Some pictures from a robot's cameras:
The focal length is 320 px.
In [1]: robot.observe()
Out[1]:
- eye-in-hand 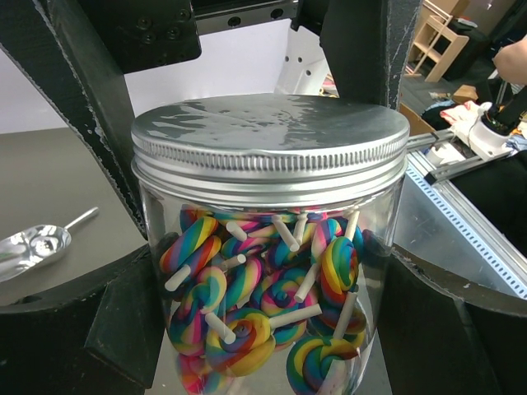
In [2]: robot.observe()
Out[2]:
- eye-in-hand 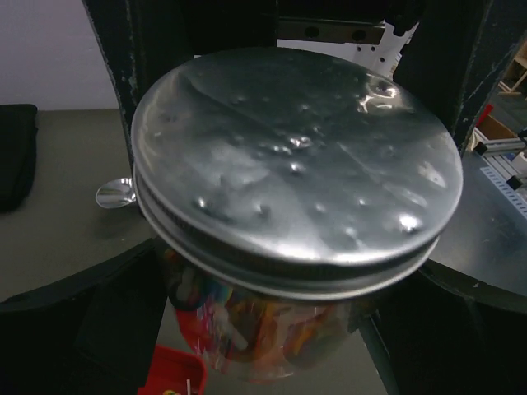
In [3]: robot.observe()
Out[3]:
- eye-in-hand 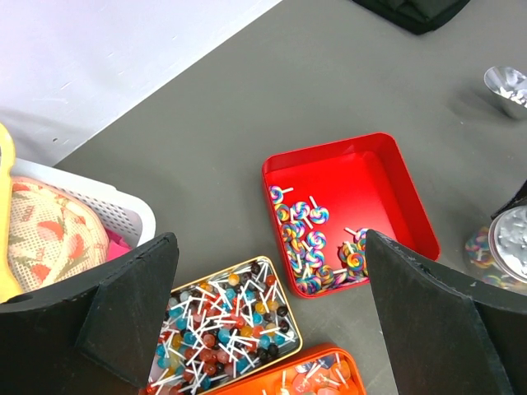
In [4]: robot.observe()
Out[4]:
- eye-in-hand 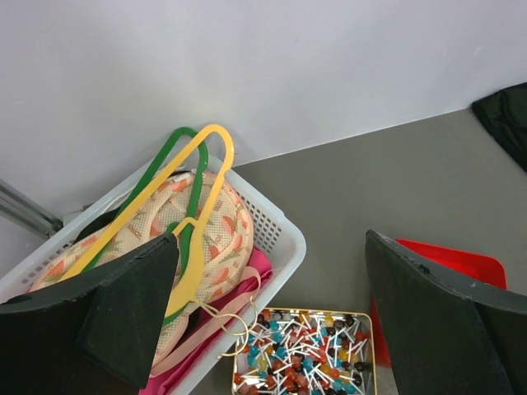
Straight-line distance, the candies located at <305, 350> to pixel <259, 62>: 40.2 cm.
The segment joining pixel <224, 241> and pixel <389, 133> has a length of 43.0 cm.
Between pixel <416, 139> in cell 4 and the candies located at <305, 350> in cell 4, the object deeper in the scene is pixel <416, 139> in cell 4.
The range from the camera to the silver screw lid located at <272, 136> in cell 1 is 7.5 cm.
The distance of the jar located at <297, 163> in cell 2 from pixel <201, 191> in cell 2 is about 2.1 cm.
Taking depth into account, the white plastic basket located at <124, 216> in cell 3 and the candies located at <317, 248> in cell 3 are 24.4 cm apart.
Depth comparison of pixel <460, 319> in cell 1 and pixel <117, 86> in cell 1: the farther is pixel <117, 86> in cell 1.
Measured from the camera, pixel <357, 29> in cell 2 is 13.2 cm away.
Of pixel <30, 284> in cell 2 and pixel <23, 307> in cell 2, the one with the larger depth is pixel <30, 284> in cell 2.
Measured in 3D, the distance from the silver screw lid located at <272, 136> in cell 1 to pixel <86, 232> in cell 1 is 52.1 cm.
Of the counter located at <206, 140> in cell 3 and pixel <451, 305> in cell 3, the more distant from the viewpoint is the counter located at <206, 140> in cell 3.
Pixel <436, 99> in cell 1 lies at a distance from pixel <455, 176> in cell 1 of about 281.6 cm.
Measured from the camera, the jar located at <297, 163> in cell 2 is 6.7 cm away.
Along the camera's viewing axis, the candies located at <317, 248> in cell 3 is 42.8 cm out.
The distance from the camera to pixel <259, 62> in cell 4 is 41.0 cm.
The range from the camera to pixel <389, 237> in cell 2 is 5.9 cm.
